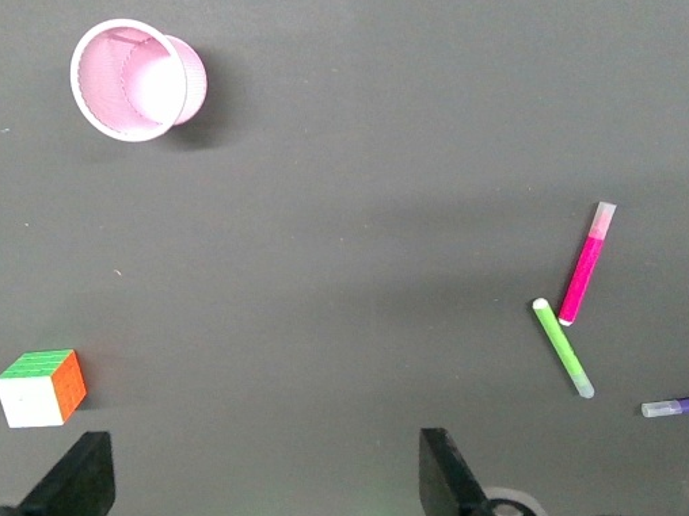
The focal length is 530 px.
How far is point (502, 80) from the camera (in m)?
0.48
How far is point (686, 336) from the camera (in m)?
0.56
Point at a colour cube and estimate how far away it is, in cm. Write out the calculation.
Position in the image: (41, 386)
Edge pixels: (37, 353), (45, 427)
Size in the image = √((45 − 37)² + (427 − 353)²) = 74 px
True size ≈ 8.2 cm
Depth = focal length × true size ÷ size in the image = 530 × 8.2 ÷ 74 = 58.7 cm
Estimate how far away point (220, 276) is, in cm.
55.8
